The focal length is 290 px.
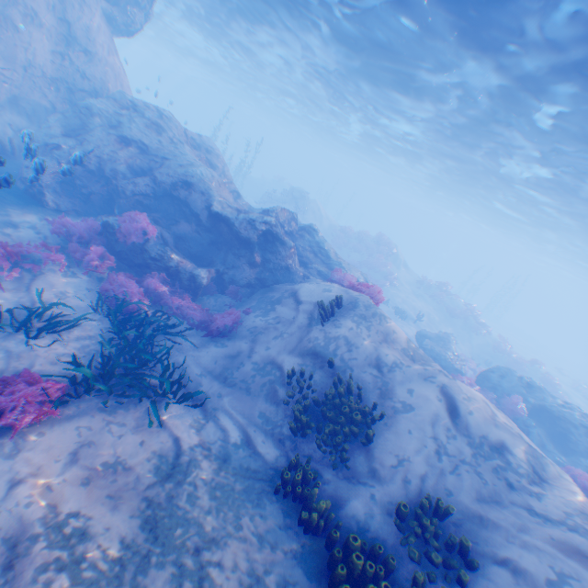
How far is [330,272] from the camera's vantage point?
45.0 feet

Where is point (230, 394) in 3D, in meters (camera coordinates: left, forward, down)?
(1.76, 8.09, 2.77)

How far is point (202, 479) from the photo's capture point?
5625mm

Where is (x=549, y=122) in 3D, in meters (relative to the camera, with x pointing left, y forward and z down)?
(-11.38, 13.07, -7.62)

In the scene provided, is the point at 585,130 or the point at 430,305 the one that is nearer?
the point at 585,130

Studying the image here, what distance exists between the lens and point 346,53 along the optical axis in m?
16.5

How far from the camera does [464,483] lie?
5.98 metres

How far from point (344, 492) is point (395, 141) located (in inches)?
1203

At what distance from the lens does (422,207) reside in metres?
73.0

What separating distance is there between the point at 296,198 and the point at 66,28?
21.4m

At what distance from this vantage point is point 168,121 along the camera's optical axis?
47.9 ft

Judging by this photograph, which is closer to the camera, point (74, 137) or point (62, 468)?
point (62, 468)

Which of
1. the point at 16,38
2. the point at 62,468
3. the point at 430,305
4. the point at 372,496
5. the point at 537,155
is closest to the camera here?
the point at 62,468

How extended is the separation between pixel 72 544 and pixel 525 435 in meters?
16.1

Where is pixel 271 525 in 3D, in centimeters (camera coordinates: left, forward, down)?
(40, 528, 415)

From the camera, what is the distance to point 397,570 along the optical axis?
4.97 m

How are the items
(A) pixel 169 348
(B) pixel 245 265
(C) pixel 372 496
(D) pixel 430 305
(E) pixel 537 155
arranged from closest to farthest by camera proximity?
(C) pixel 372 496
(A) pixel 169 348
(B) pixel 245 265
(E) pixel 537 155
(D) pixel 430 305

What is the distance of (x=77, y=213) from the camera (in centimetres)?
1127

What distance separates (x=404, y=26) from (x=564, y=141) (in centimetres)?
926

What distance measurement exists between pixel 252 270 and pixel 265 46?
20073mm

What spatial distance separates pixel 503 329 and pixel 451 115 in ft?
129

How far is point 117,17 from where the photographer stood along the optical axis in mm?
15797

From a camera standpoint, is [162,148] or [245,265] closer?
[245,265]
